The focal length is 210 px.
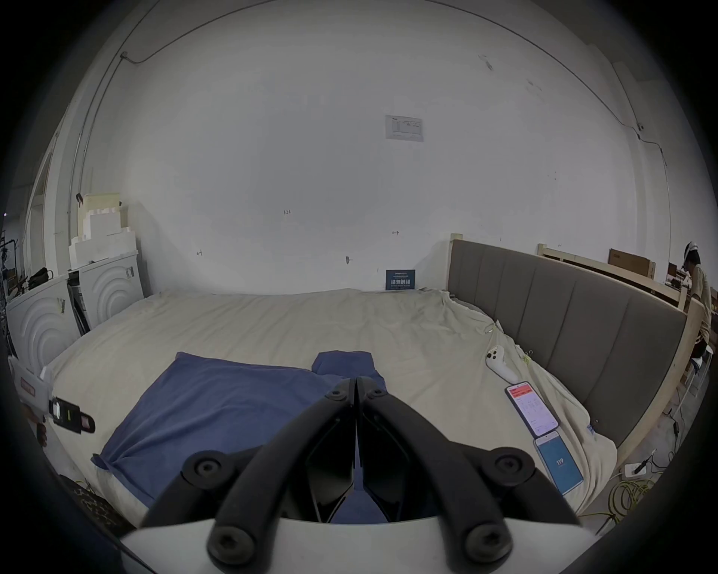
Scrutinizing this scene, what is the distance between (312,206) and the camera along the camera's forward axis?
109.8 centimetres

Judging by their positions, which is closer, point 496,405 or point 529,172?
point 496,405

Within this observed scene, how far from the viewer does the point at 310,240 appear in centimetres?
115.0

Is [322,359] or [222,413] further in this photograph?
[322,359]

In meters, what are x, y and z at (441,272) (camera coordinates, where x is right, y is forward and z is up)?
(0.505, 1.239, 0.090)

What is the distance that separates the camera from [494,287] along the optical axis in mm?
698

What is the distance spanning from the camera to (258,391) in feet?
1.403

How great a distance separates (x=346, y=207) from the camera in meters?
1.111

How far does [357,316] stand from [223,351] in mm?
521

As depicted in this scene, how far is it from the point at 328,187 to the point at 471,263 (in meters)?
0.832

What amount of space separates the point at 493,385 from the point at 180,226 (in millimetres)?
1782

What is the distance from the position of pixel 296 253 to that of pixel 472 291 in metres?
0.936

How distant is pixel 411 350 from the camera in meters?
0.602

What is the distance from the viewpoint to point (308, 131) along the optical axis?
0.967m

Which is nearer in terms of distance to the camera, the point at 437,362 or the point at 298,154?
the point at 437,362

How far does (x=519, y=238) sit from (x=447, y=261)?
613 millimetres

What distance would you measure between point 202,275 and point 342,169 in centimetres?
110.9

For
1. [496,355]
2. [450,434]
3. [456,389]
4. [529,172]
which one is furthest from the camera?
[529,172]

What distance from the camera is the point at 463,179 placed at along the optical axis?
3.555 feet

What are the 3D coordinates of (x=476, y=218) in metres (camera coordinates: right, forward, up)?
(0.730, 1.152, 0.434)

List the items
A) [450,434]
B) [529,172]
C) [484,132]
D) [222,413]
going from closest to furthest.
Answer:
[450,434] → [222,413] → [484,132] → [529,172]

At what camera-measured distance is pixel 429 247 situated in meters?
1.194

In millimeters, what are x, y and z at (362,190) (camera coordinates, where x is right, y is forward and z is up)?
(17, 1088, 536)
